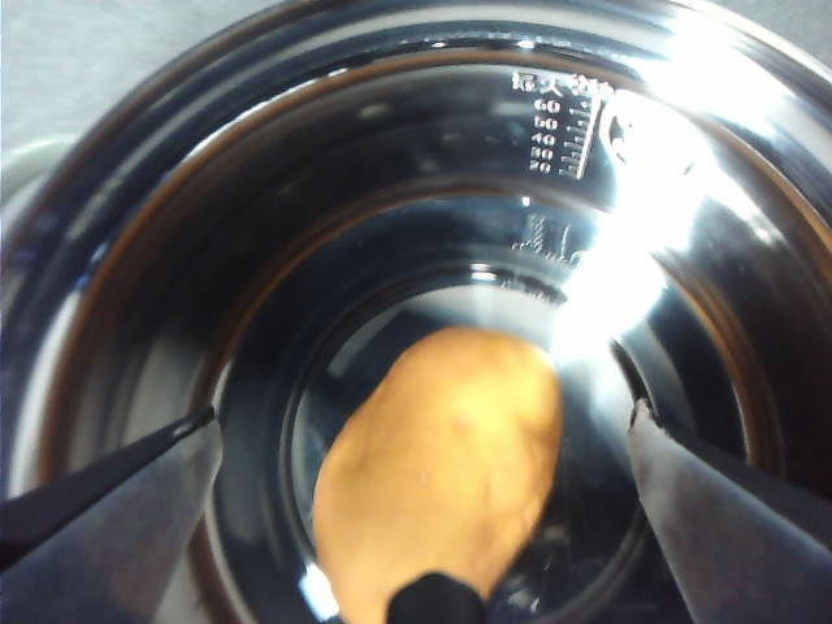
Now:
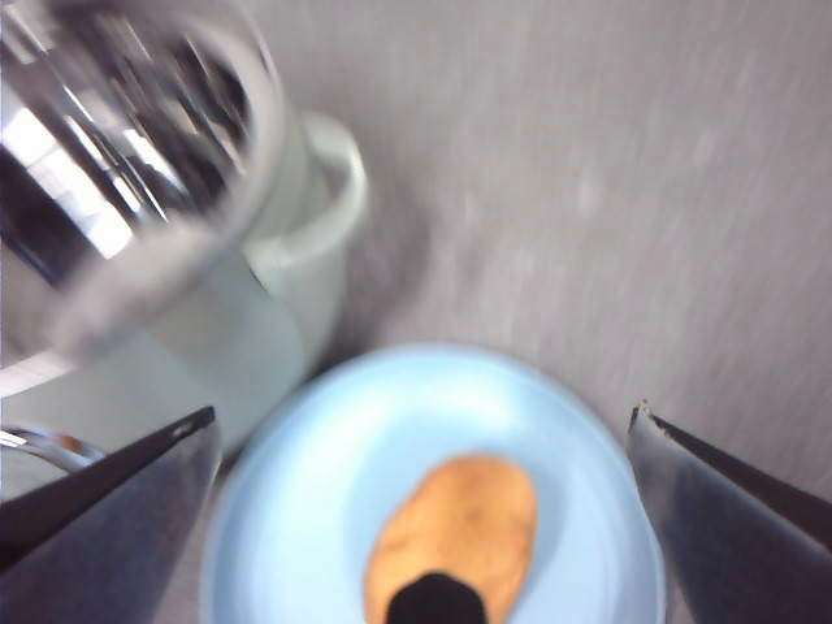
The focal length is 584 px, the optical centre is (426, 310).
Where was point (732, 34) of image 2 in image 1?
out of view
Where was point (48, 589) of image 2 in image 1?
on the gripper
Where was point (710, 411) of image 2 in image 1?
out of view
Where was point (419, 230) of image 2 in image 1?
out of view
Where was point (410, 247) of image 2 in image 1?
out of view
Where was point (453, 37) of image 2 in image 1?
out of view
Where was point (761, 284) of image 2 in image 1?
out of view
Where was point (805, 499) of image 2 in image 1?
on the gripper
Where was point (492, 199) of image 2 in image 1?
out of view
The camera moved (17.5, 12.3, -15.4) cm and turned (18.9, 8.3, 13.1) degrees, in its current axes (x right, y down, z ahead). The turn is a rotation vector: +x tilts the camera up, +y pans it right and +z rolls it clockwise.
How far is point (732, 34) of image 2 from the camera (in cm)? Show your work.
Same point in image 1: out of view, so can't triangulate
Depth ≈ 46.6 cm
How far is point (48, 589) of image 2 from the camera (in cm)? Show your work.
Same point in image 1: it moves with the camera, so can't triangulate
Depth ≈ 7.7 cm
